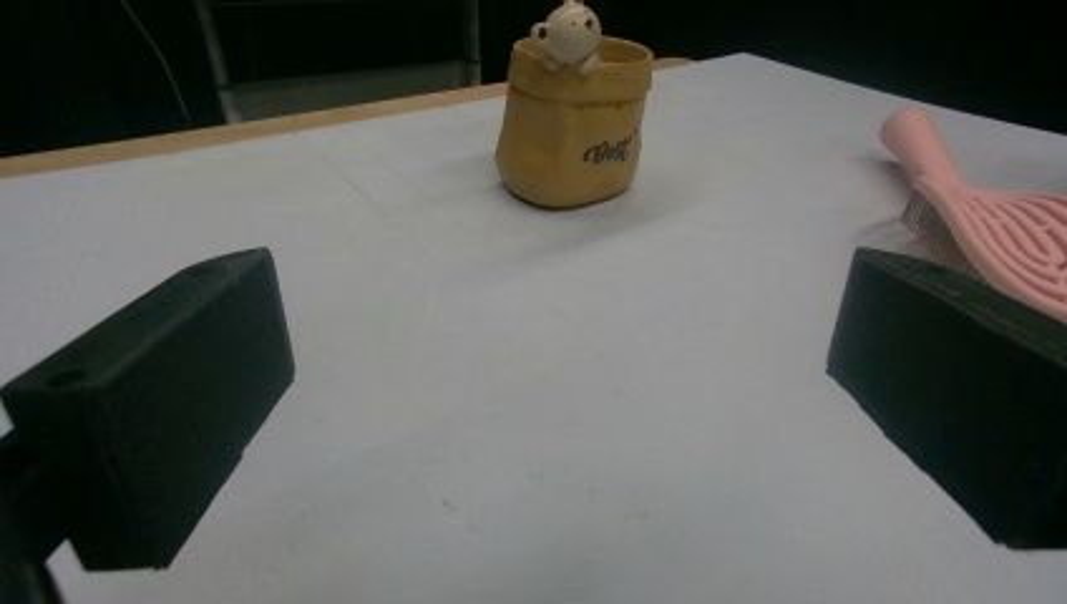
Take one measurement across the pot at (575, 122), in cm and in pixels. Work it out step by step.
True size ≈ 7.5 cm
Edge pixels: (506, 95), (642, 117)
Apparent size = √((642 - 506)² + (117 - 95)²) = 138 px
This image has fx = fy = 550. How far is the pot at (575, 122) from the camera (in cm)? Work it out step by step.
Depth = focal length × true size / apparent size = 550 × 7.5 / 138 = 29.9 cm
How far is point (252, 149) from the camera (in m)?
0.361
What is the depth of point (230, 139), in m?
0.379
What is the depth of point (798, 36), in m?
1.163
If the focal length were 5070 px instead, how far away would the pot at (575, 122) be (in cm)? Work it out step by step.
Depth = focal length × true size / apparent size = 5070 × 7.5 / 138 = 275.5 cm
